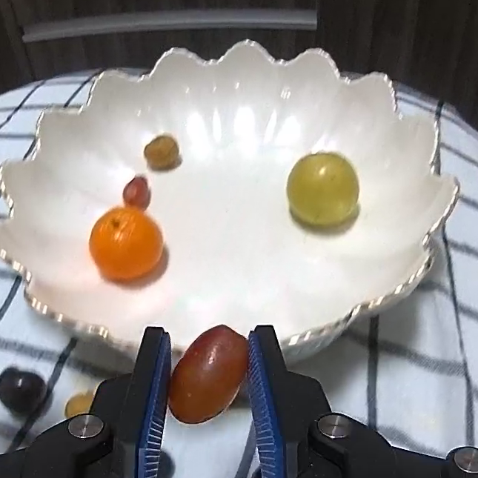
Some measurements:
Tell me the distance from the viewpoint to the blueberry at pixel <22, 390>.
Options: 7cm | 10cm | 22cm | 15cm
22cm
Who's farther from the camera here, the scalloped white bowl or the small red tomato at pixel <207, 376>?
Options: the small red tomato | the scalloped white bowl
the scalloped white bowl
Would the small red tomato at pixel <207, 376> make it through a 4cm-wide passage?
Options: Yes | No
Yes
